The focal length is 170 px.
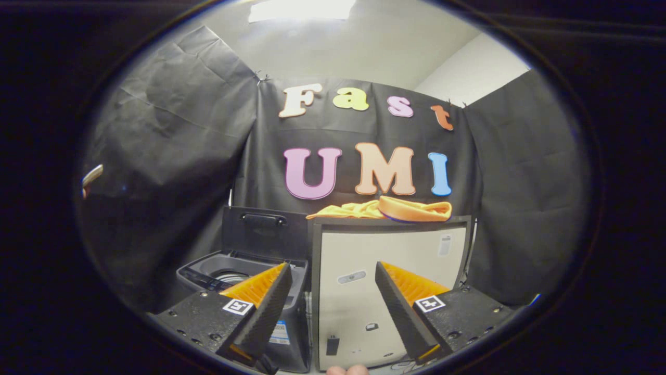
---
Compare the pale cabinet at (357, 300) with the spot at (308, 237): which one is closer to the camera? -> The pale cabinet at (357, 300)
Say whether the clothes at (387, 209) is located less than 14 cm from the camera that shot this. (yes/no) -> No
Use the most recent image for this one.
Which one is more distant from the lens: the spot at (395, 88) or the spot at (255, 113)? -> The spot at (395, 88)
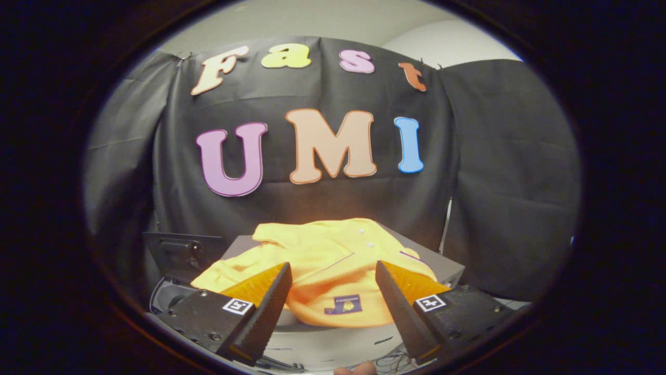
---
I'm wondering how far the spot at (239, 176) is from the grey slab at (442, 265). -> 65.2 cm
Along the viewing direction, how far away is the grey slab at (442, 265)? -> 19.0 cm
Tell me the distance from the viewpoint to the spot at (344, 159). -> 61.2 cm
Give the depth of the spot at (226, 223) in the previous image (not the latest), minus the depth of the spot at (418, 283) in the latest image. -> 45.4 cm
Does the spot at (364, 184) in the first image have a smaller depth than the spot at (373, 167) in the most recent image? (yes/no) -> No
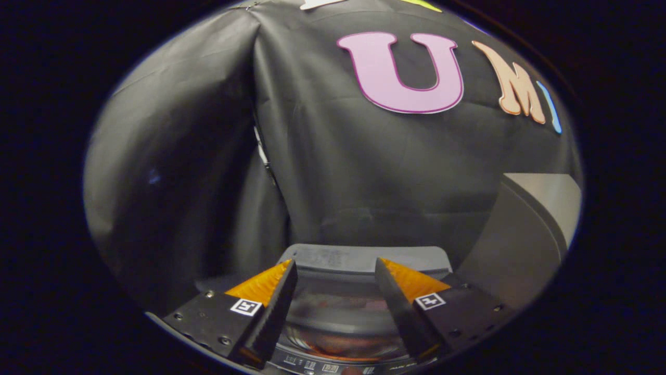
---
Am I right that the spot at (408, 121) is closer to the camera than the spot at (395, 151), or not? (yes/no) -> Yes
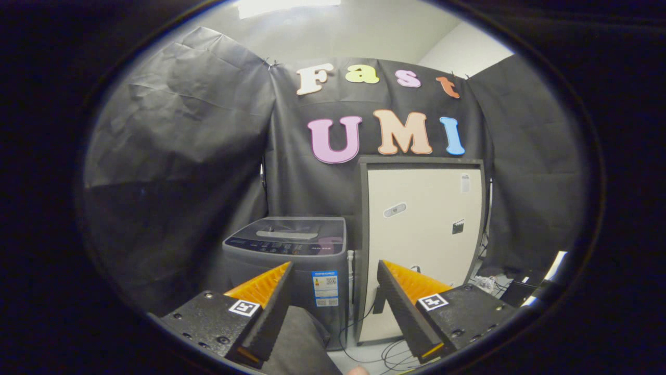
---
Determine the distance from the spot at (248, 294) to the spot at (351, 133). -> 65.8 cm
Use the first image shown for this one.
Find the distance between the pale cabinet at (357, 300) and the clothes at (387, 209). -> 22.3 cm
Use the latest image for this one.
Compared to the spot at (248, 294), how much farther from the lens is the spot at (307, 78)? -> 51.9 cm
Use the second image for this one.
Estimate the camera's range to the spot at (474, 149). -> 71.8 cm
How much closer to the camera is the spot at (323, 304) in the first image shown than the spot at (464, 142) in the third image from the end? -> 49.7 cm
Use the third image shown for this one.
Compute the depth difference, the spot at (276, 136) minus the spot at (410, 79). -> 8.2 cm
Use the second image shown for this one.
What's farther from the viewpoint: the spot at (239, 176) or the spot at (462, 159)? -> The spot at (462, 159)
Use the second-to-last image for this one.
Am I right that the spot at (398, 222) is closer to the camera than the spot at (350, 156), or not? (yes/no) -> No
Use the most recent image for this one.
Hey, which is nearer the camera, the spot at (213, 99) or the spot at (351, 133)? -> The spot at (213, 99)
